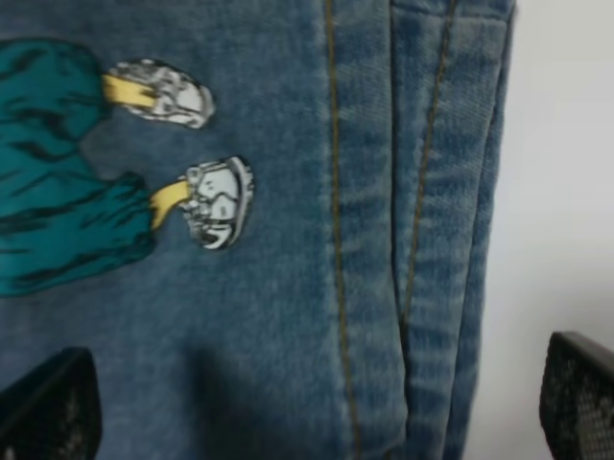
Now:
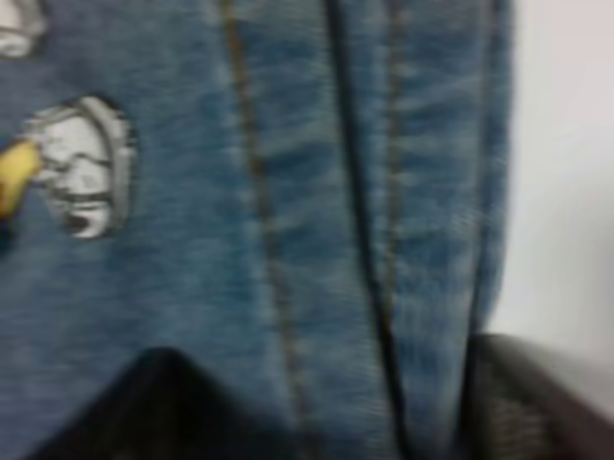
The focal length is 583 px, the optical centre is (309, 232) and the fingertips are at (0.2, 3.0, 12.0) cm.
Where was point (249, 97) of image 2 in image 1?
[340, 165]
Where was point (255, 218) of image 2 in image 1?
[331, 242]
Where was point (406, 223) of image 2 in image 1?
[424, 252]
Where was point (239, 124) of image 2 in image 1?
[331, 181]
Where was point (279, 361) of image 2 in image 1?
[335, 341]
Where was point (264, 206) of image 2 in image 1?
[339, 234]
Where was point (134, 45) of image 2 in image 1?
[268, 127]
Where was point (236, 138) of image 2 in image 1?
[328, 190]
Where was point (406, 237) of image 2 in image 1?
[422, 260]
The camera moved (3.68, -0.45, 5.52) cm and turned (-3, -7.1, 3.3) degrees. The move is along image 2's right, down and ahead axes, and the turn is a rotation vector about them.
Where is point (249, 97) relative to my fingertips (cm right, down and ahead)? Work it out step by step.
Match in image 1: (340, 165)
Lens distortion: small
Corrected for the turn = (340, 165) rotated by (3, 7.1, -3.3) degrees = (409, 129)
Parallax in x = 409 - 249 = 160 px
Pixels from centre = 409 - 309 = 100 px
Depth = (focal length × move right - pixels from centre × move ahead) / parallax = (583 × 3.68 - 100 × 5.52) / 160 = (2145.44 - 552) / 160 = 1593.44 / 160 = 10.0 cm
Right of the camera = (x - centre x) × depth / focal length = (249 - 309) × 10.0 / 583 = -1.0 cm
Down from the camera = (y - centre y) × depth / focal length = (97 - 232) × 10.0 / 583 = -2.3 cm
From the fingertips = (right, down, depth) - fingertips = (-1.0, -2.3, 10.0) - (0.2, 3.0, 12.0) = (-1.2, -5.3, -2.0) cm
Would the fingertips close on that exact spot? no
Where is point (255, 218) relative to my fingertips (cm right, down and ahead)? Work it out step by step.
Match in image 1: (331, 242)
Lens distortion: small
Corrected for the turn = (331, 242) rotated by (3, 7.1, -3.3) degrees = (404, 208)
Parallax in x = 404 - 255 = 149 px
Pixels from centre = 404 - 309 = 95 px
Depth = (focal length × move right - pixels from centre × move ahead) / parallax = (583 × 3.68 - 95 × 5.52) / 149 = (2145.44 - 524.4) / 149 = 1621.04 / 149 = 10.9 cm
Right of the camera = (x - centre x) × depth / focal length = (255 - 309) × 10.9 / 583 = -1.0 cm
Down from the camera = (y - centre y) × depth / focal length = (218 - 232) × 10.9 / 583 = -0.3 cm
From the fingertips = (right, down, depth) - fingertips = (-1.0, -0.3, 10.9) - (0.2, 3.0, 12.0) = (-1.2, -3.3, -1.1) cm
Would the fingertips close on that exact spot? no
